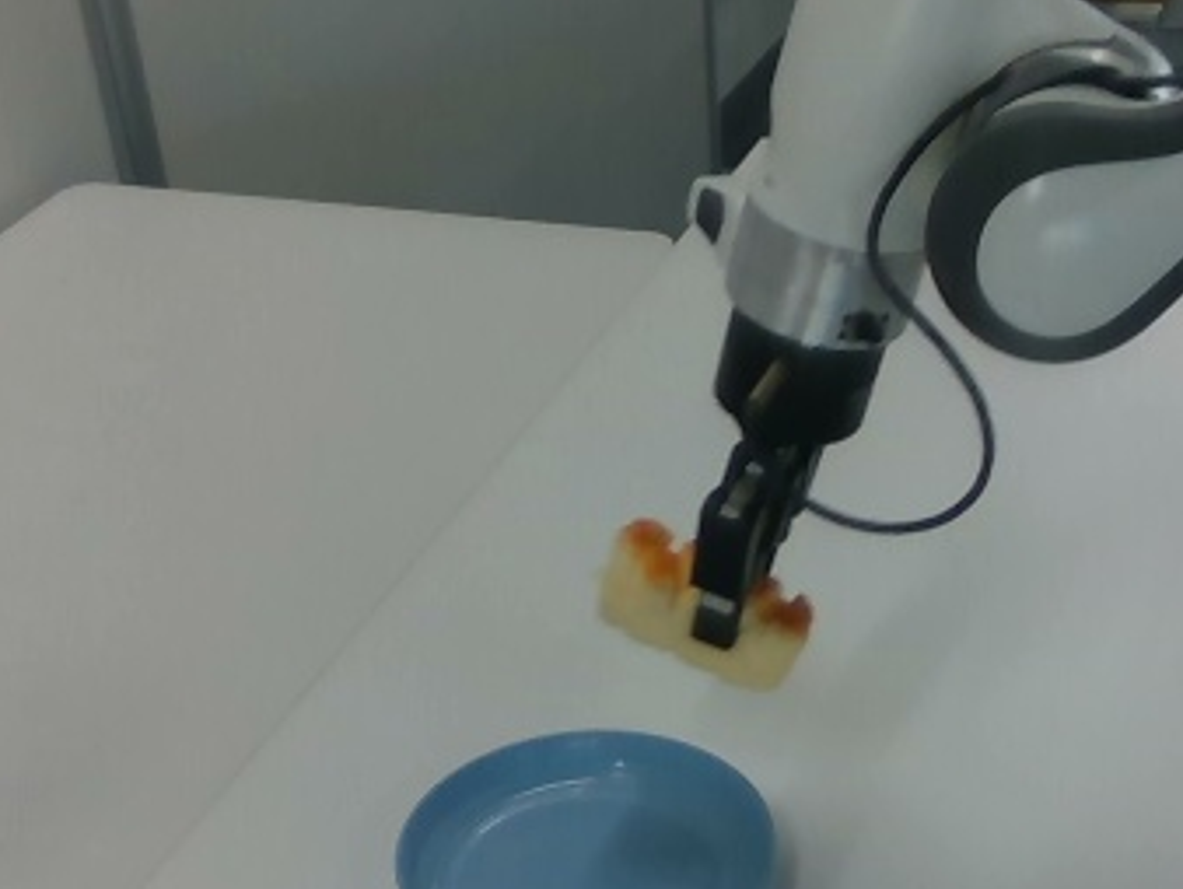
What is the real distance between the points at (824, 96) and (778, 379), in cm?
13.4
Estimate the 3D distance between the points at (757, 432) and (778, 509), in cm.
4.8
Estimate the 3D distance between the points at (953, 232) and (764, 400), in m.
0.17
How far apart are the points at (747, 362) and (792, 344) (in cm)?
2.9
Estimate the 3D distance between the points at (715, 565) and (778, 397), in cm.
9.3
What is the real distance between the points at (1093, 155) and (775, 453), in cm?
23.4
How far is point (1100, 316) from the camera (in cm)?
82.8
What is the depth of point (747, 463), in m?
1.00
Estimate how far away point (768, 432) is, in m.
0.99
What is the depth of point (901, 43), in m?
0.87
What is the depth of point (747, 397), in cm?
98.3
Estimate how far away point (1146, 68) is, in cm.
88.1
